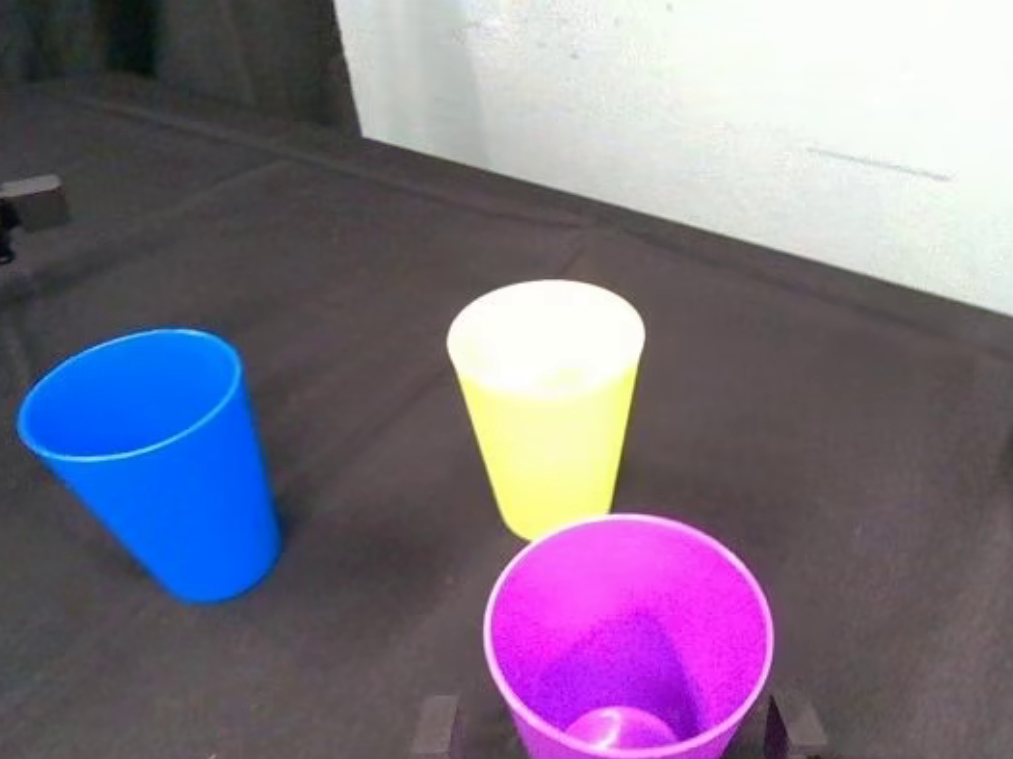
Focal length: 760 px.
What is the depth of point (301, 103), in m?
0.799
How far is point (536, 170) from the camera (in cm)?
84.8
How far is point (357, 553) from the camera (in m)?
0.290
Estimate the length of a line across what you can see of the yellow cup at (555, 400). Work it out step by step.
Real span ≈ 5.5 cm
Edges: (474, 427), (634, 375)
Apparent span = √((634 - 474)² + (427 - 375)²) = 168 px
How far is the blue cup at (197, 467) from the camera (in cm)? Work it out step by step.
Real span ≈ 9.2 cm
Edges: (86, 351), (278, 551)
Apparent span = √((278 - 86)² + (551 - 351)²) = 277 px
Distance = focal length × real span / apparent span = 760 × 9.2 / 277 = 25.2 cm
